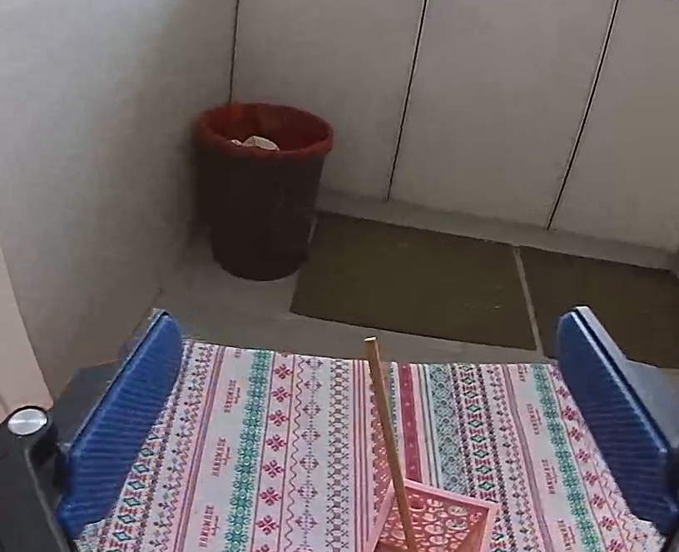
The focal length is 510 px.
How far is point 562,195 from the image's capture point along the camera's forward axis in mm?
1127

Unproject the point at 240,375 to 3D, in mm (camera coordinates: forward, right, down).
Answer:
(517, -101, 105)

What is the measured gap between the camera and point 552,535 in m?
0.400

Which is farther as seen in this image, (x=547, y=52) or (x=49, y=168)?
(x=547, y=52)

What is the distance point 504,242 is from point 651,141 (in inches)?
17.64

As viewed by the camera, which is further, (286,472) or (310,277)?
(310,277)

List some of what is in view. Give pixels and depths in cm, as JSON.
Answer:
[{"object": "patterned tablecloth", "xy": [240, 469], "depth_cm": 43.4}]

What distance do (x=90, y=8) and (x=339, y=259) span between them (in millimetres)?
755

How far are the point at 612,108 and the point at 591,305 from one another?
0.456m

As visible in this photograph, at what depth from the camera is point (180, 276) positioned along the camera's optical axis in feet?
3.368

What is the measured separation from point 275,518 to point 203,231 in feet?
2.722

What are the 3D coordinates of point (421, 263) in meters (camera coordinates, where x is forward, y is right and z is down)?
(1.163, 0.186, -0.027)

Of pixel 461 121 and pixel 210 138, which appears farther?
pixel 461 121

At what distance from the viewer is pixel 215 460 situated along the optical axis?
1.434 ft

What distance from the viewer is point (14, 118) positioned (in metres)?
0.439

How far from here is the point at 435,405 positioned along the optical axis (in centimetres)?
50.8

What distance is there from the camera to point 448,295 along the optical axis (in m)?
1.089

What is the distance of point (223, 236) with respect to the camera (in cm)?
101.6
